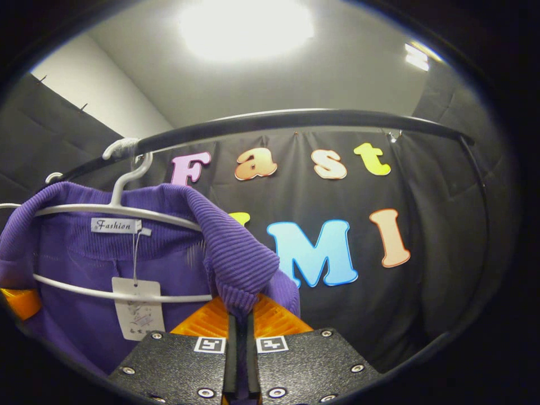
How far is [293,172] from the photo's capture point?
2.878 feet

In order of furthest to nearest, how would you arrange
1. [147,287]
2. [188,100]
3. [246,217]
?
[188,100] → [246,217] → [147,287]

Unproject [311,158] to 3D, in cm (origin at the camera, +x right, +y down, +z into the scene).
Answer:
(22.8, -26.0, 92.0)

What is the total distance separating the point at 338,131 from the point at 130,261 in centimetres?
124.1

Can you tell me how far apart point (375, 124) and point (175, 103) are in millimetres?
2326

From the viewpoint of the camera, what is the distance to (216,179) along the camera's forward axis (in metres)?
0.901

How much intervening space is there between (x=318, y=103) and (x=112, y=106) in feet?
7.600

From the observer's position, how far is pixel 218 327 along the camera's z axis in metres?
0.074

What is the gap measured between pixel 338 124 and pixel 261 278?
0.477 feet

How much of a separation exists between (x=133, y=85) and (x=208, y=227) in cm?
223.6

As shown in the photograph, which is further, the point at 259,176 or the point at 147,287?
the point at 259,176

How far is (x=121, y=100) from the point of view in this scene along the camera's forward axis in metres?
1.027

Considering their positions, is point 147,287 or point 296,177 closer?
point 147,287

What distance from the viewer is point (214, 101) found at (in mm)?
1771

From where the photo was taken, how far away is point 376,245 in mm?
637

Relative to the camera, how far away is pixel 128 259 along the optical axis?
0.391ft

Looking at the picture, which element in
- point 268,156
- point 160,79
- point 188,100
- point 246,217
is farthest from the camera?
point 188,100

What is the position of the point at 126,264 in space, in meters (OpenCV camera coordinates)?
(-0.128, 0.065, 0.117)

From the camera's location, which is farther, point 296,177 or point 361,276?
point 296,177

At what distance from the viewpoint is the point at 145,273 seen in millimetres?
122

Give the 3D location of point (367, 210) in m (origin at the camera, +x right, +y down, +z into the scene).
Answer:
(0.441, 0.038, 0.728)

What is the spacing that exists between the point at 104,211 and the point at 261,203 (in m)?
0.702

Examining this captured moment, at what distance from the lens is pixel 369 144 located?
96.2cm
